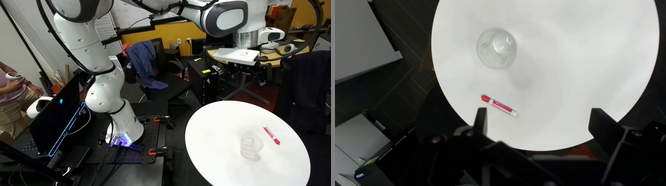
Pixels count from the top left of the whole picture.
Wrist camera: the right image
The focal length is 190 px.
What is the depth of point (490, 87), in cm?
57.7
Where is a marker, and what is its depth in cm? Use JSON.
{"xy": [500, 106], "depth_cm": 57.8}
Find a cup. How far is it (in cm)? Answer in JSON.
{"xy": [496, 49], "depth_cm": 52.5}
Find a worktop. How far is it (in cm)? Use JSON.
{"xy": [581, 52], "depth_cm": 50.1}
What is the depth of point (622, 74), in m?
0.51
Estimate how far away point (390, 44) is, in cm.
128.7
